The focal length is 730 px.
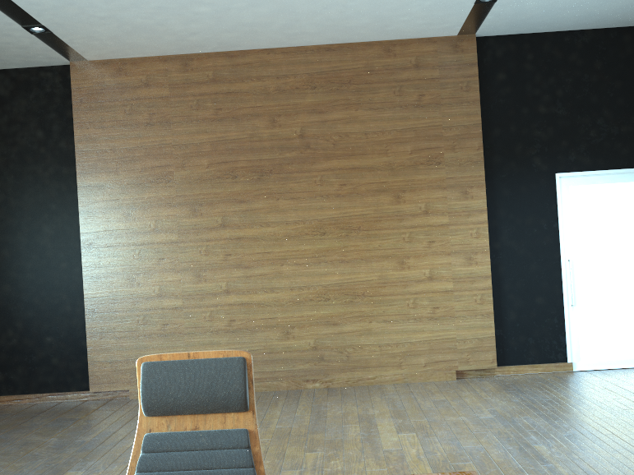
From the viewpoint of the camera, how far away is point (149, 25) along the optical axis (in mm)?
6983

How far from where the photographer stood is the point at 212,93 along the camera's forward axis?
7.96 m

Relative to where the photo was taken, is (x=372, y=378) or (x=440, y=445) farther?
(x=372, y=378)

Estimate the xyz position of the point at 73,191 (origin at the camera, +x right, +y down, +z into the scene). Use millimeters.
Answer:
(-2688, -512, 8072)

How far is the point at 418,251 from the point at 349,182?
3.49 feet

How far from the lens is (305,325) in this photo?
7.87 metres

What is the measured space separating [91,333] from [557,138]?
551 centimetres

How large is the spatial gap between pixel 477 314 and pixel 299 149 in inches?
103

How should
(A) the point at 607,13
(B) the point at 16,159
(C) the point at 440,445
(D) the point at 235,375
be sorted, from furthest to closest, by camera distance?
1. (B) the point at 16,159
2. (A) the point at 607,13
3. (C) the point at 440,445
4. (D) the point at 235,375

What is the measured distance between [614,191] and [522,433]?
363 centimetres

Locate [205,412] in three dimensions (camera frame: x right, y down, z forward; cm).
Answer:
(-37, 59, 244)

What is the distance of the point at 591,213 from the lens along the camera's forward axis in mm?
7948

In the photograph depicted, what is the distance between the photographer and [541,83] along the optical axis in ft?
26.2

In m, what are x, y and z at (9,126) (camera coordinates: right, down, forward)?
(-3.41, -1.22, 8.11)

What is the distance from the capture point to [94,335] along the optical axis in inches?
312

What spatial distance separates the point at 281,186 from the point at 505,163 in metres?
2.46

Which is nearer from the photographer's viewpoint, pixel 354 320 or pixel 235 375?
pixel 235 375

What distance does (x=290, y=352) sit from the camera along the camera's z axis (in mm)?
7870

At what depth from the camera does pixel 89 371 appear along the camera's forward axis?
792 cm

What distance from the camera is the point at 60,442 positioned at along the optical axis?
19.9ft

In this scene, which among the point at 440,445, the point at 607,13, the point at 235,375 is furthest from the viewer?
the point at 607,13

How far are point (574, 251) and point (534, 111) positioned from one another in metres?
1.60

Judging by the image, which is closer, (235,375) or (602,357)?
(235,375)
